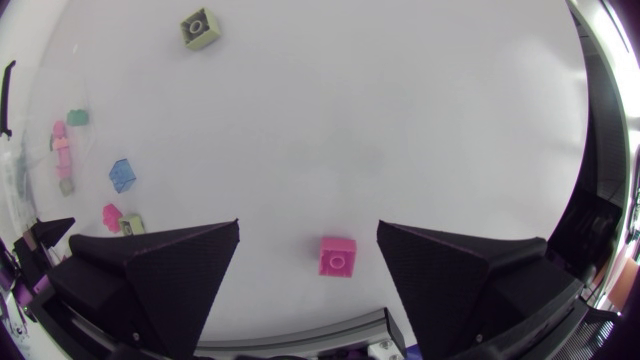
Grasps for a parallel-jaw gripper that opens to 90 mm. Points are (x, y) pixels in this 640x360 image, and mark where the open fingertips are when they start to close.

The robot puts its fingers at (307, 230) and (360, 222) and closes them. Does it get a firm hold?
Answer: No

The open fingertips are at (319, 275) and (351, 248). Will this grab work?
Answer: No

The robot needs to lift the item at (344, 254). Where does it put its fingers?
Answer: [[309, 249], [364, 255]]

